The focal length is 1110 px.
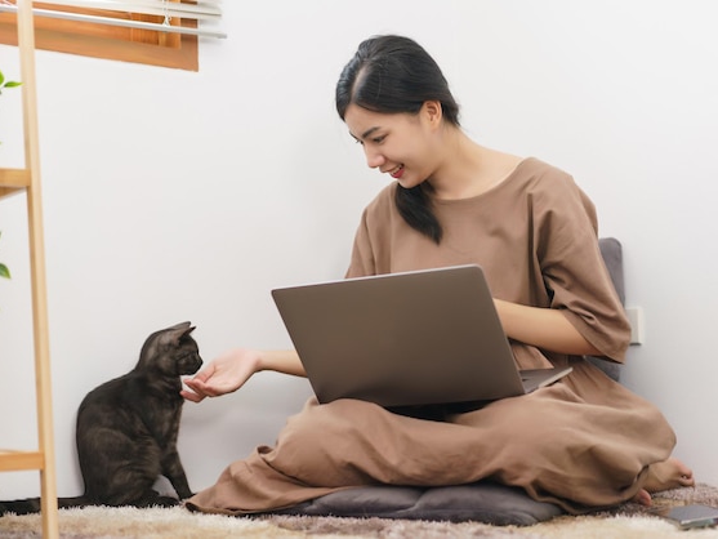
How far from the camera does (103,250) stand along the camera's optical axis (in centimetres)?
207

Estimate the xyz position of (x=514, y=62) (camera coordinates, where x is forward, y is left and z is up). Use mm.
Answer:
(2529, -357, 473)

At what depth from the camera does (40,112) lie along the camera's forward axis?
6.59 feet

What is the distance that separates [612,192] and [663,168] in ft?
0.46

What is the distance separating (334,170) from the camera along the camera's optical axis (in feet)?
7.97

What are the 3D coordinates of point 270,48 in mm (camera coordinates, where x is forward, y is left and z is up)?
(2338, 188, 467)

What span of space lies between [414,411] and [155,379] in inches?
18.8

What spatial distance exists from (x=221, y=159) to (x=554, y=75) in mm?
760

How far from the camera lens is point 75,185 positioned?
2.05m

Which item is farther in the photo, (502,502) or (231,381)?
(231,381)

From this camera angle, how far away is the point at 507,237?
1991mm

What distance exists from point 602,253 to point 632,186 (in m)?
0.16

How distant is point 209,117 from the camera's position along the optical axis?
7.34 ft

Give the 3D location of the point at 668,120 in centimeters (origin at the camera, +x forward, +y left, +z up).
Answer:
(217, -61, 29)

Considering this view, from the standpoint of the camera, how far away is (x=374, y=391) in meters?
1.82

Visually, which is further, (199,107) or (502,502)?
(199,107)

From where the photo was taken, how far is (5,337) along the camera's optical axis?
194 centimetres

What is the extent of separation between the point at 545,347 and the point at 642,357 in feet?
1.20

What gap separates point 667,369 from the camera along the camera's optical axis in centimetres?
216

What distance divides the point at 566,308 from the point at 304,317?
0.49 meters
